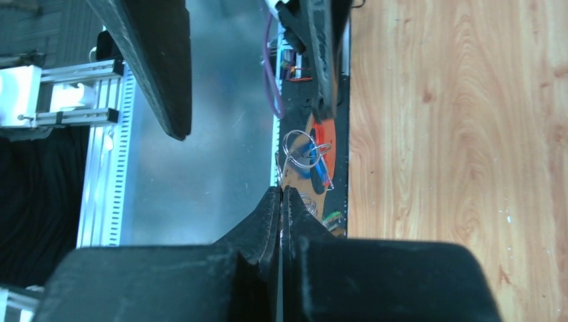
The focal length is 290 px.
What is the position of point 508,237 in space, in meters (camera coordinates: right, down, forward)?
(0.301, 0.104, 0.376)

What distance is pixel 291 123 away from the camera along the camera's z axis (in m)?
0.498

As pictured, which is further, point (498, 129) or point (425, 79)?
point (425, 79)

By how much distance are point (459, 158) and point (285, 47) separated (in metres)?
0.340

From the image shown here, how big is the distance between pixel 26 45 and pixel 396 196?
308.3cm

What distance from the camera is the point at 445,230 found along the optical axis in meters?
0.403

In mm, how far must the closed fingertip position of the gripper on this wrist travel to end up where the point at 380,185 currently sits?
331

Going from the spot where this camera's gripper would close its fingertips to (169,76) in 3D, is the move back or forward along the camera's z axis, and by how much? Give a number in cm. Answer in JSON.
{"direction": "back", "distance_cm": 3.6}

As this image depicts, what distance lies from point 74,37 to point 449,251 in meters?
2.738

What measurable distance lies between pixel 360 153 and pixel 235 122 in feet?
0.769

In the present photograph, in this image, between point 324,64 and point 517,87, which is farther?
point 517,87

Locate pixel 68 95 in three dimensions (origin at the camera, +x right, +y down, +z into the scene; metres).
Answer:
(-0.526, -0.157, 0.704)

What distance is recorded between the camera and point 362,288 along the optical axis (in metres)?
0.031

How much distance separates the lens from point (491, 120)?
0.399 m

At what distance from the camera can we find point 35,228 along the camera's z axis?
814 mm

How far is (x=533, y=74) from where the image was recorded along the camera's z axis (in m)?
0.389

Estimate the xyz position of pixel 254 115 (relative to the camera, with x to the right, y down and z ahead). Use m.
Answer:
(-0.048, -0.080, 0.527)

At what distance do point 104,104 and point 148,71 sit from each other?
0.678 m

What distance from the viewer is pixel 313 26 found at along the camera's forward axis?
0.292 ft

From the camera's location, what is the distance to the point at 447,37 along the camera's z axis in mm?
432

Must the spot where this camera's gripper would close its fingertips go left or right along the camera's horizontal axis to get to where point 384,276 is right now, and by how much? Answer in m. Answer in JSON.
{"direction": "right", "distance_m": 0.017}

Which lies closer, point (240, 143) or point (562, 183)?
point (562, 183)

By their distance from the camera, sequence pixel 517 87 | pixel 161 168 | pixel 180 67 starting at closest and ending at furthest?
pixel 180 67
pixel 517 87
pixel 161 168

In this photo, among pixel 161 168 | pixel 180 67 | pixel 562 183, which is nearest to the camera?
pixel 180 67

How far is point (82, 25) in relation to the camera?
6.847 feet

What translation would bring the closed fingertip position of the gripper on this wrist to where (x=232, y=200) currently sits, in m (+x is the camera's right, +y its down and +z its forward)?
(-0.082, 0.056, 0.372)

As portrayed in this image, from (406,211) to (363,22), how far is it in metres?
0.315
